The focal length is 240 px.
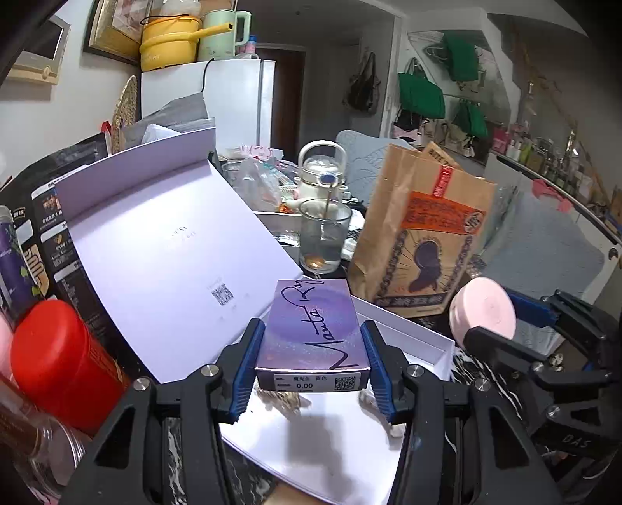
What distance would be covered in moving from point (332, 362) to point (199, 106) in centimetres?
48.6

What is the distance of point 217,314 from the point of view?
0.749ft

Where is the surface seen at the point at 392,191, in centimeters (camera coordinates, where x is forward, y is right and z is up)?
(24.4, 9.0, 7.9)

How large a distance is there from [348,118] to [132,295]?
102.75 inches

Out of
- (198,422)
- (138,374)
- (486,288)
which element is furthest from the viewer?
(138,374)

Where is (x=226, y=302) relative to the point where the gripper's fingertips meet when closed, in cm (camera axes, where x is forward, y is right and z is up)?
(11.0, -8.9, -0.7)

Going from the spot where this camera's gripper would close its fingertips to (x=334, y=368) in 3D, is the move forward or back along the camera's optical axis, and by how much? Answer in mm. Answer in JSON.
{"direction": "back", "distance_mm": 38}

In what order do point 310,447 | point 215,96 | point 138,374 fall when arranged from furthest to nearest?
point 215,96
point 138,374
point 310,447

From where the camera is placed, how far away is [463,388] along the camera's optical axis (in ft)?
0.219

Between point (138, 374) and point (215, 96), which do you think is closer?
point (138, 374)

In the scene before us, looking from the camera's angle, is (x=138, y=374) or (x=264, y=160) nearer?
(x=138, y=374)

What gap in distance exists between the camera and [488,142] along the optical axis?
67.45 inches

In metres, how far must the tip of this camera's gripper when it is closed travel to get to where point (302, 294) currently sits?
0.025

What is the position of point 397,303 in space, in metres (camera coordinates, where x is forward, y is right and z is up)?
(0.322, 0.125, -0.058)

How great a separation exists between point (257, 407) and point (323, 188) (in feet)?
1.209

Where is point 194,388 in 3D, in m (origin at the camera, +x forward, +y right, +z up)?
(0.066, -0.039, -0.042)

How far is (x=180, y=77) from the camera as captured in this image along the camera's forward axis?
551 millimetres

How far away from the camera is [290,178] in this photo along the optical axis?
27.93 inches

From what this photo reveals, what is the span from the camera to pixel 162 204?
0.780 feet

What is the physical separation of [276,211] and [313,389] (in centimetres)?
36.9

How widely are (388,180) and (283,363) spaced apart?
0.230 metres

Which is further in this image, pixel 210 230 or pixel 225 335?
pixel 210 230

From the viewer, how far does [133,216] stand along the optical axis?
0.210 metres

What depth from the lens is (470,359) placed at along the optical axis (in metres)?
0.285

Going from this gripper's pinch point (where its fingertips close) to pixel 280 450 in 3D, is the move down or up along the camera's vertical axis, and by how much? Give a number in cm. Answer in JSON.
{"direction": "down", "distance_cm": 15.5}

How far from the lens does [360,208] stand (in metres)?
0.635

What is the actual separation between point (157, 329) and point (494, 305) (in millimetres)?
271
